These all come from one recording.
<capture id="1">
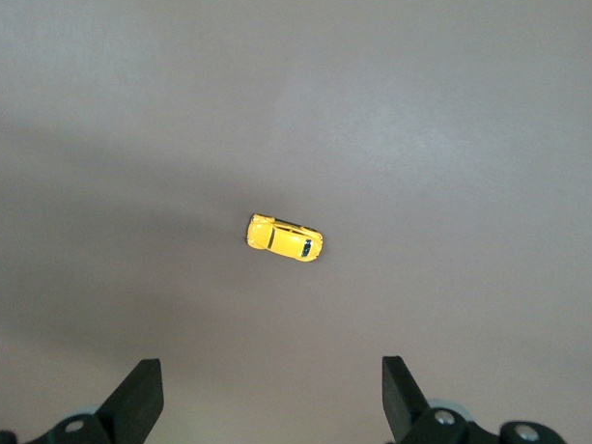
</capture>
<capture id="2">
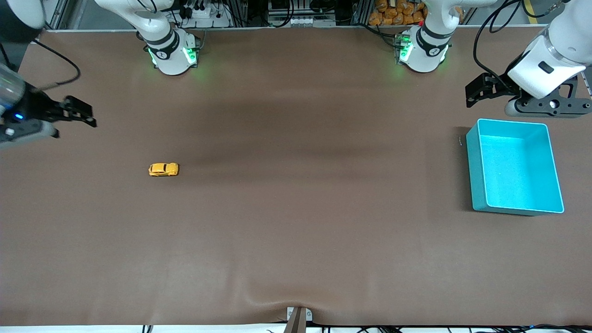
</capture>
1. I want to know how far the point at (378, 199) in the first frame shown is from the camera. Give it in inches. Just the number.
20.4
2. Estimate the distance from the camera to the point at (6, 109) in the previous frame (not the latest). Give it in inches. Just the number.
21.2
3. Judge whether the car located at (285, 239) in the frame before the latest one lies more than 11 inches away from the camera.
yep
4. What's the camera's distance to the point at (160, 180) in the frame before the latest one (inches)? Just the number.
21.2
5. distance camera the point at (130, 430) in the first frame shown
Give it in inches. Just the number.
4.8
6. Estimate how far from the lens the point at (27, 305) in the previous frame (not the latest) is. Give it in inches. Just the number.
23.2
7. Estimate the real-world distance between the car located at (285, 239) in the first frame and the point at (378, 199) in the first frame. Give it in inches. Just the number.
5.5
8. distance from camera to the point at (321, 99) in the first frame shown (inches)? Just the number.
19.8
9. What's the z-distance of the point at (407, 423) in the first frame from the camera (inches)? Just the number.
4.5
